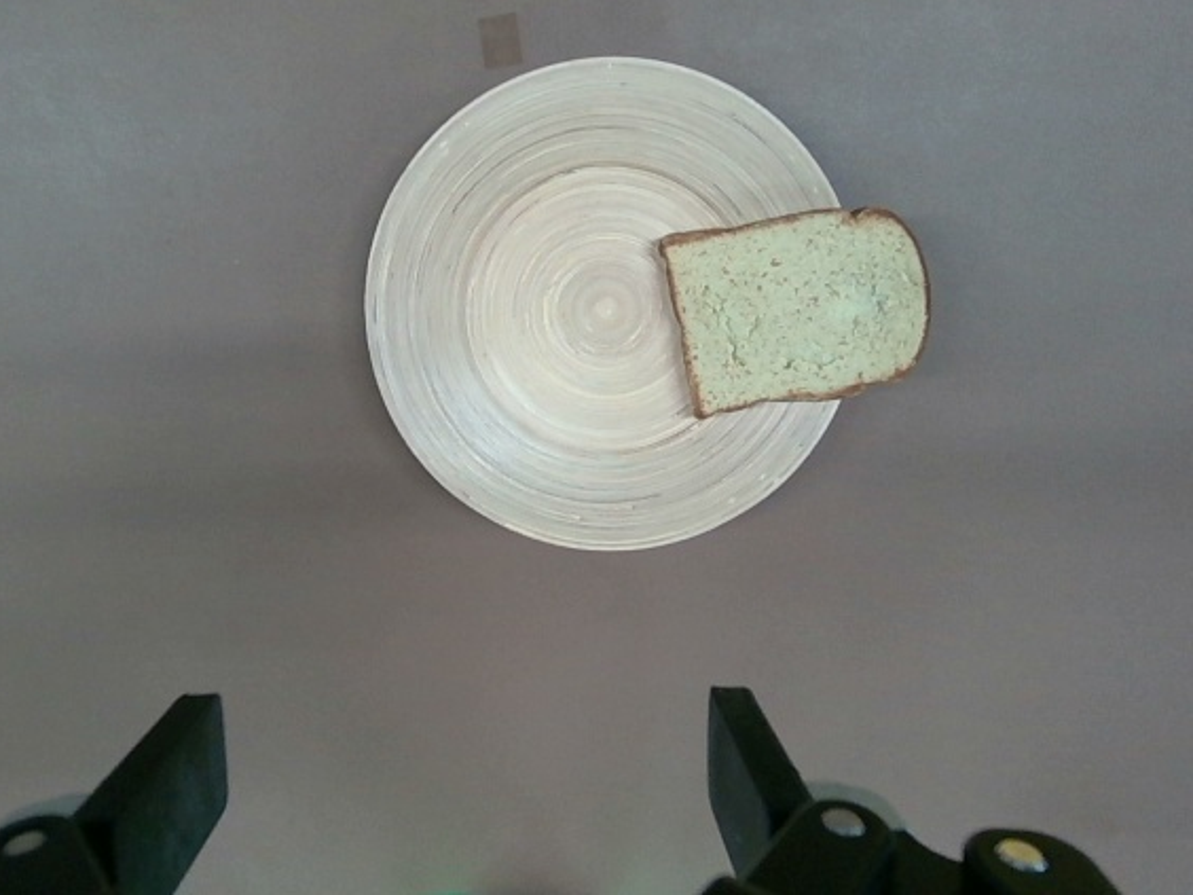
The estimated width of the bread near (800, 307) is 138 mm.
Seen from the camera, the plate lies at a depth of 538 mm.
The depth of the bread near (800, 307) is 478 mm.
